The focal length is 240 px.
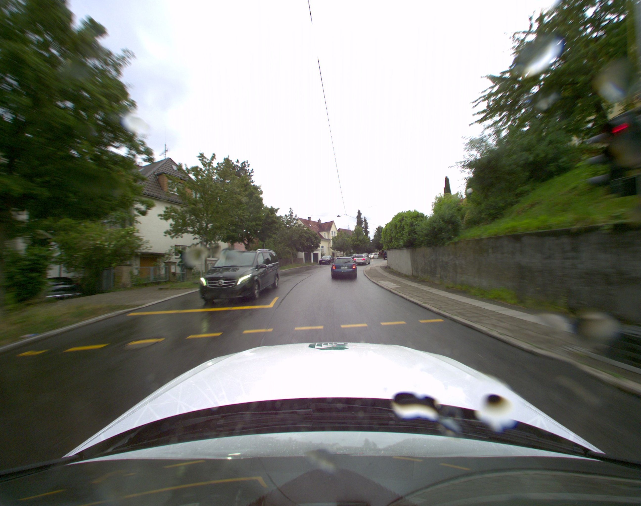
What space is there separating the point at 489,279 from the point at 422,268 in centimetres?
509

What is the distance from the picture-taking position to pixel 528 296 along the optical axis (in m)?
6.28

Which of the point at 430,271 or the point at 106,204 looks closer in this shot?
the point at 106,204

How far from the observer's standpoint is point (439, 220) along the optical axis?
10.2 metres

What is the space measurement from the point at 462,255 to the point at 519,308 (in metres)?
3.44

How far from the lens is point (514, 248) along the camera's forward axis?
677 centimetres

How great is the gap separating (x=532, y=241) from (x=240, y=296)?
28.0ft

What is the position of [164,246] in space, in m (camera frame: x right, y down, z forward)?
(-13.73, -0.42, 20.45)

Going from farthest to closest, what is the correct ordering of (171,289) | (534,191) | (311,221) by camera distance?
(311,221) > (171,289) > (534,191)

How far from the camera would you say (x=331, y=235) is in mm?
58386

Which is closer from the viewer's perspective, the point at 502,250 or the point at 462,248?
the point at 502,250

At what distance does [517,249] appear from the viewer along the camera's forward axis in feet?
21.7

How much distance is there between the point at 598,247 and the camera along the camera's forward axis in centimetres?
482

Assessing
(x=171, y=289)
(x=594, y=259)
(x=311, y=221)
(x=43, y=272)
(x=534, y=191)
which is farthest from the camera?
(x=311, y=221)

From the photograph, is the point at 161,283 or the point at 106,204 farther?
the point at 161,283

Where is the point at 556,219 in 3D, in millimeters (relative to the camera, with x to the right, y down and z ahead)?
(5608, -782, 5812)

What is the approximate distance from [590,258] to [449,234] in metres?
5.18

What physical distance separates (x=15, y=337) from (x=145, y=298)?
5.39 m

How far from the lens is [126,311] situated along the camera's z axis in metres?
7.14

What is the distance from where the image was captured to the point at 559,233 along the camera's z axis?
5568mm

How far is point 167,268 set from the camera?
16657 millimetres

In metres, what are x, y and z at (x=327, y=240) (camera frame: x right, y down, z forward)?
(0.57, -2.64, 57.16)

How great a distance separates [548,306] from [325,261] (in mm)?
32738
